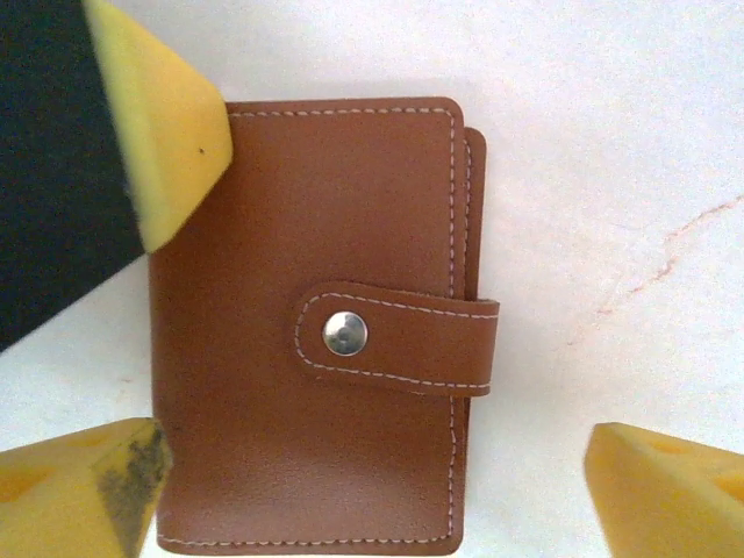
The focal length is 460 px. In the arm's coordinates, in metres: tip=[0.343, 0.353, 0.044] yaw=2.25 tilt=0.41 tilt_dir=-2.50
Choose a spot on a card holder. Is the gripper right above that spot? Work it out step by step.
Card holder: at (314, 349)
Where the gripper would land: (375, 424)
Gap right in the image ≈ -0.014 m
Gap up in the image ≈ 0.018 m
Image right, in the arm's axes = (cos(yaw), sin(yaw)) = (cos(2.25), sin(2.25)) = (-0.628, 0.778)
Image up, in the arm's axes = (-sin(yaw), cos(yaw)) = (-0.778, -0.628)
Move = gap right * image right + gap up * image up = -0.014 * (-0.628, 0.778) + 0.018 * (-0.778, -0.628) = (-0.005, -0.022) m
Goal = tip + move = (0.343, 0.353) + (-0.005, -0.022) = (0.338, 0.331) m
Length of the move = sqrt((-0.005)^2 + (-0.022)^2) = 0.023 m
Lined up (within 0.02 m)? 0.023 >= 0.02, so no
